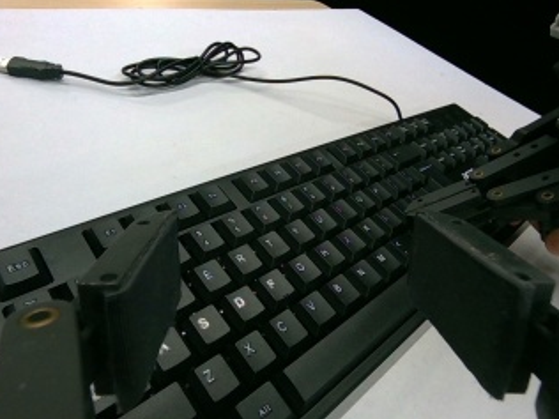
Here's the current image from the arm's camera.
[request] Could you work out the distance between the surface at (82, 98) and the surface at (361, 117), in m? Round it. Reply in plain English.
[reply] Measured in 3D, the distance from the surface at (82, 98) to the surface at (361, 117) is 0.24 m.
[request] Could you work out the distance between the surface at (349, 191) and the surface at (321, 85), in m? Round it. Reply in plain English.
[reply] Measured in 3D, the distance from the surface at (349, 191) to the surface at (321, 85) is 0.17 m.
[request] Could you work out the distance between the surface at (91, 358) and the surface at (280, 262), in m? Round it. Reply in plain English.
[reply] Measured in 3D, the distance from the surface at (91, 358) to the surface at (280, 262) is 0.14 m.
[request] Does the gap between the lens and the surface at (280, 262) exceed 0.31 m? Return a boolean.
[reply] false
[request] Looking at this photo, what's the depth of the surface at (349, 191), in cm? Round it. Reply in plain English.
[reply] The depth of the surface at (349, 191) is 25 cm.
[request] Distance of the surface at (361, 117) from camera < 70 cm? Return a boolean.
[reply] true
